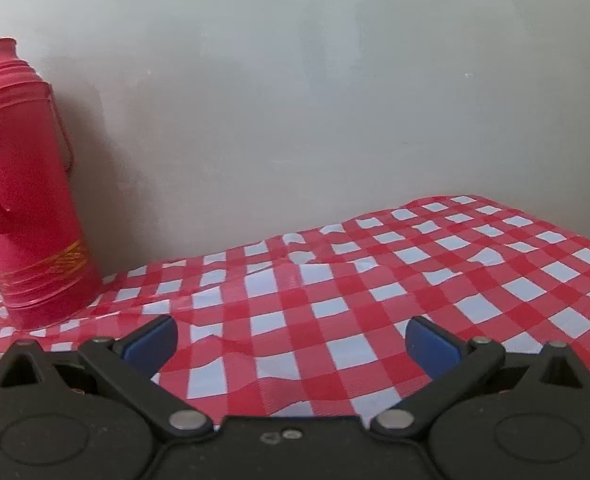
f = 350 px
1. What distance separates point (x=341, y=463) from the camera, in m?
Approx. 0.047 m.
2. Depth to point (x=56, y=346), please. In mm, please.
Approx. 297 mm.
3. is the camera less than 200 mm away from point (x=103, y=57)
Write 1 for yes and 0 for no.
0
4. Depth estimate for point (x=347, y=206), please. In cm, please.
Approx. 52.6 cm.
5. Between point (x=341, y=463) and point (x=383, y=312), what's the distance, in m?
Approx. 0.250 m.
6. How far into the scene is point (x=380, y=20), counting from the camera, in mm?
Approx. 448 mm.
